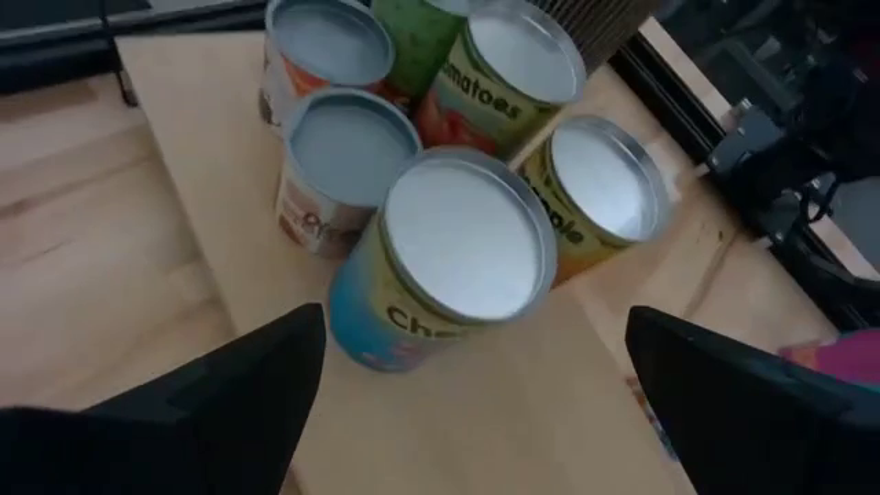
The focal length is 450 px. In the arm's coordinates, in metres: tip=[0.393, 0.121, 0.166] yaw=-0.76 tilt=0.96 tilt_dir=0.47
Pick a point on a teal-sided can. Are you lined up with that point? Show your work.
Teal-sided can: pixel (429, 283)
Spot straight below the gripper: (349, 415)
Gap right in the picture ≈ -0.004 m
Gap up in the picture ≈ 0.023 m
Picture right, in the arm's axes = (cos(yaw), sin(yaw)) = (cos(-0.76), sin(-0.76)) = (0.725, -0.689)
Picture up, in the arm's axes = (-sin(yaw), cos(yaw)) = (0.689, 0.725)
Move = gap right × picture right + gap up × picture up = -0.004 × (0.725, -0.689) + 0.023 × (0.689, 0.725) = (0.013, 0.019) m
Target = tip + move = (0.393, 0.121) + (0.013, 0.019) = (0.406, 0.140) m
Distance to move = √(0.013² + 0.019²) = 0.023 m
Lined up (within 0.02 m)? 0.023 ≥ 0.02, so no
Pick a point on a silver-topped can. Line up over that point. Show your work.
Silver-topped can: pixel (352, 143)
Spot straight below the gripper: (349, 415)
Gap right in the picture ≈ -0.027 m
Gap up in the picture ≈ 0.108 m
Picture right, in the arm's axes = (cos(yaw), sin(yaw)) = (cos(-0.76), sin(-0.76)) = (0.725, -0.689)
Picture up, in the arm's axes = (-sin(yaw), cos(yaw)) = (0.689, 0.725)
Move = gap right × picture right + gap up × picture up = -0.027 × (0.725, -0.689) + 0.108 × (0.689, 0.725) = (0.055, 0.097) m
Target = tip + move = (0.393, 0.121) + (0.055, 0.097) = (0.448, 0.218) m
Distance to move = √(0.055² + 0.097²) = 0.112 m
Already lined up (within 0.02 m)? 0.112 ≥ 0.02, so no
